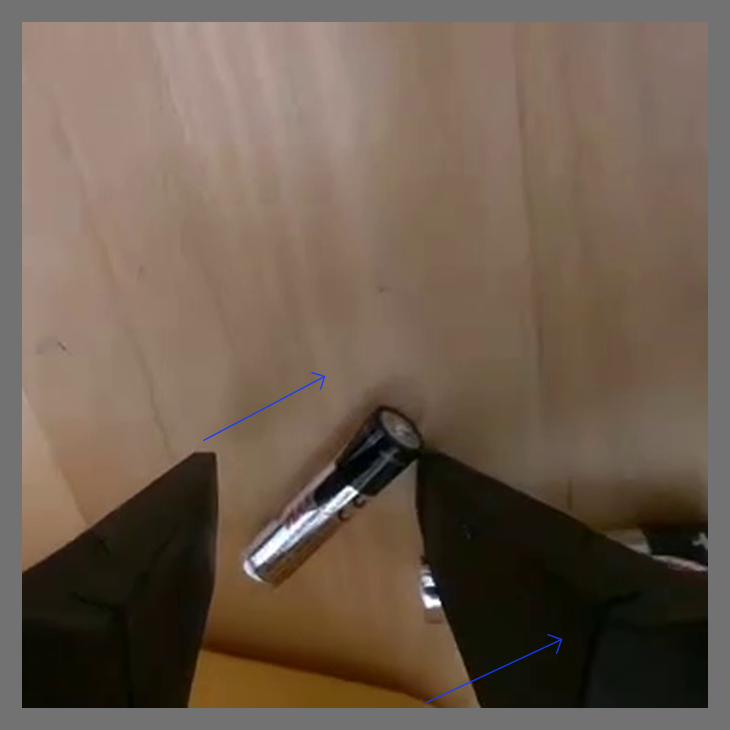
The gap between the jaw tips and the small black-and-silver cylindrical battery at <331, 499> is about 0.7 cm.
